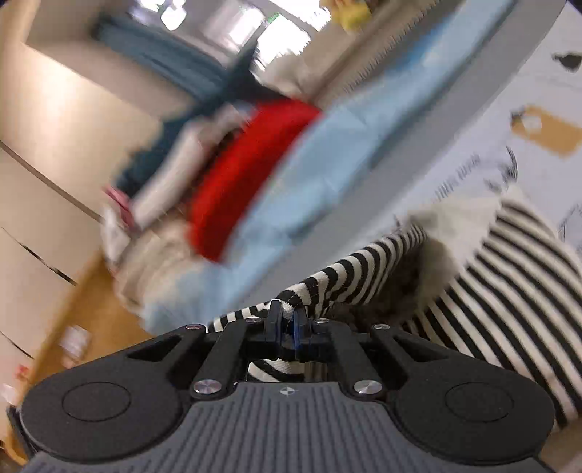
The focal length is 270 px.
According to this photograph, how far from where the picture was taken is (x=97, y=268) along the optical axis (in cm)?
119.4

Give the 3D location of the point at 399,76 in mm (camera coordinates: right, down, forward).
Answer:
(262, -400, 520)

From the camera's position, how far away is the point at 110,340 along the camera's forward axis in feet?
3.328

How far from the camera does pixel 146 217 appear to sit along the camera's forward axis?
94.0 centimetres

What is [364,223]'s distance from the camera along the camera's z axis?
468 mm

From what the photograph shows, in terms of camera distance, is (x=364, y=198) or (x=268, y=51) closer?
(x=364, y=198)

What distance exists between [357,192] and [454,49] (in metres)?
0.435

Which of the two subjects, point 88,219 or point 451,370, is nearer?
point 451,370

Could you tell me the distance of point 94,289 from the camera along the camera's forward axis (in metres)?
1.116

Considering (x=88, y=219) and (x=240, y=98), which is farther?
(x=88, y=219)

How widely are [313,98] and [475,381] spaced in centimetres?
116.6

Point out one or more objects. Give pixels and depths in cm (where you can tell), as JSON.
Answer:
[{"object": "printed cloth", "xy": [538, 91]}, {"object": "striped shirt", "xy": [509, 291], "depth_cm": 18.1}, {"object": "red cloth", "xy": [251, 167], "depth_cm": 68.0}, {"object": "blue blanket", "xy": [327, 175], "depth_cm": 60.9}]

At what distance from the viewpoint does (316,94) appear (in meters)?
1.009

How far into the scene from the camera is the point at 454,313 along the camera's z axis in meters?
0.226

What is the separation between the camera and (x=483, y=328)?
0.189 m

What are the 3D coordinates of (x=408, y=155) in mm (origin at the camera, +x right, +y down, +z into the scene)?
(217, -161, 443)

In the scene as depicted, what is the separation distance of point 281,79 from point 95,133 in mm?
1062

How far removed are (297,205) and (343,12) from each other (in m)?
0.950
